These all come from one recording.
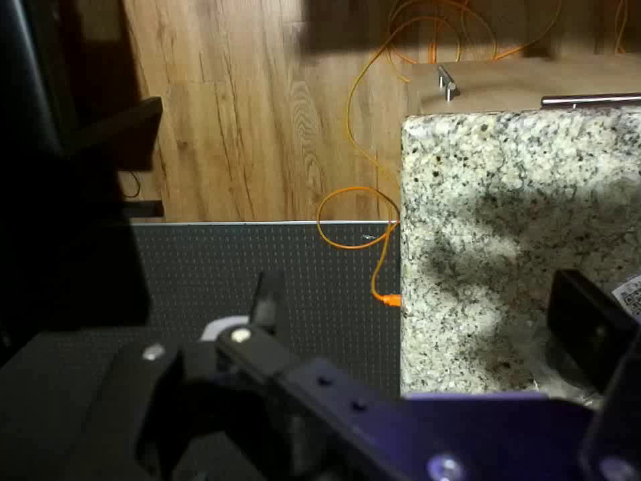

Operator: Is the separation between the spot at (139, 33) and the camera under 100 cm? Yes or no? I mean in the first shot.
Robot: No.
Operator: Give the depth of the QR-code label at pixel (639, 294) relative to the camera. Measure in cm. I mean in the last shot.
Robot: 53.8
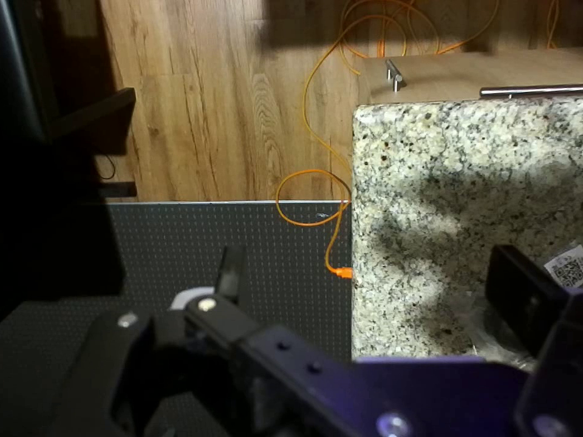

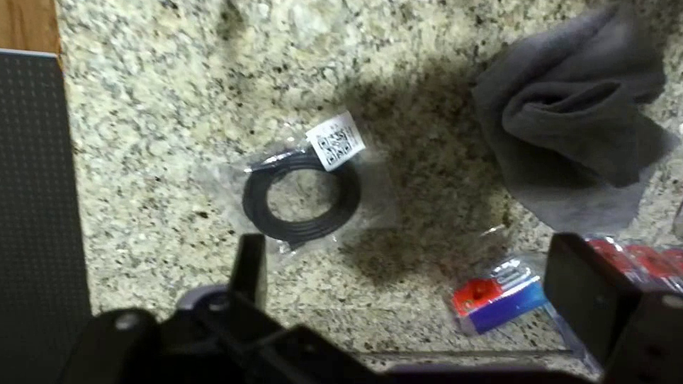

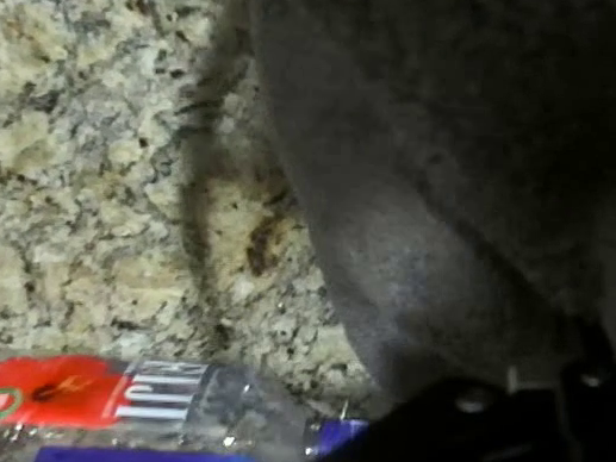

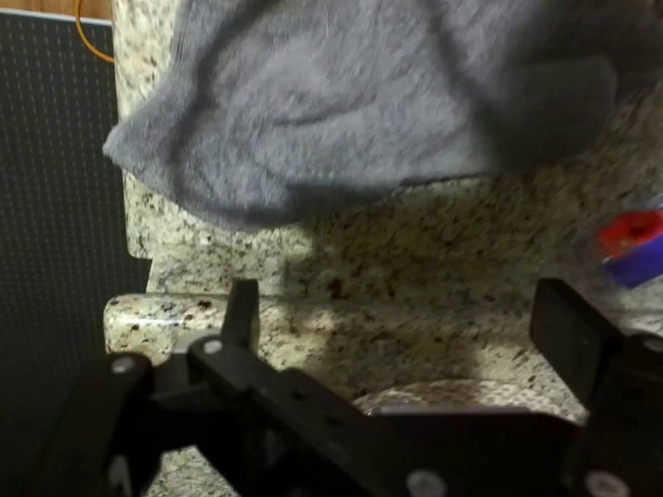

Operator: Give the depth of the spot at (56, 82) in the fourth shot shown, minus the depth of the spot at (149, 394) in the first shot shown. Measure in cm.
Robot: 27.0
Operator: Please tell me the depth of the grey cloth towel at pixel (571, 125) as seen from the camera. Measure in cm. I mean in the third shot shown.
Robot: 45.9
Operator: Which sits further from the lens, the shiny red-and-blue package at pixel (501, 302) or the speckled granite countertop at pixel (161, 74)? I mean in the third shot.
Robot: shiny red-and-blue package
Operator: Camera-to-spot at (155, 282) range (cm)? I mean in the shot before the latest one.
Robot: 40.1
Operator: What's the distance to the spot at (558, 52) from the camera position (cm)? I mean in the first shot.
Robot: 124.4
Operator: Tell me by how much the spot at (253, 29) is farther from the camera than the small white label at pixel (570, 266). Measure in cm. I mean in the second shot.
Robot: 75.5
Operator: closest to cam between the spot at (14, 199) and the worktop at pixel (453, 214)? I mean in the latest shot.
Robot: worktop at pixel (453, 214)
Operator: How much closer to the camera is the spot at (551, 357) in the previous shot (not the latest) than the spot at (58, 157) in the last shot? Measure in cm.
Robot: 116.9
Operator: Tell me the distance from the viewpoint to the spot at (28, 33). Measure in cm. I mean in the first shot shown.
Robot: 87.2
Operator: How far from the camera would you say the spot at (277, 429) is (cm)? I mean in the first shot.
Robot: 9.7
